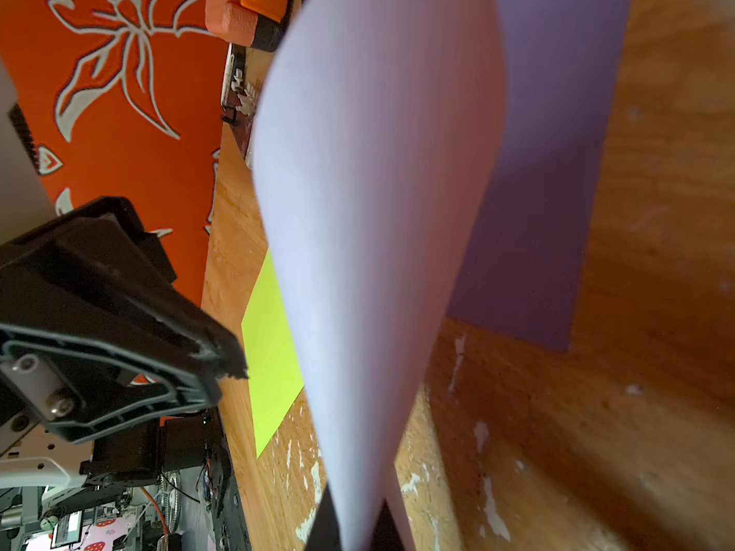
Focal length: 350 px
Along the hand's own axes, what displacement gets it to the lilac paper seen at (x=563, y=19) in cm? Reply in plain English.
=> The lilac paper seen at (x=563, y=19) is 6.4 cm right, 10.8 cm up and 6.7 cm forward.
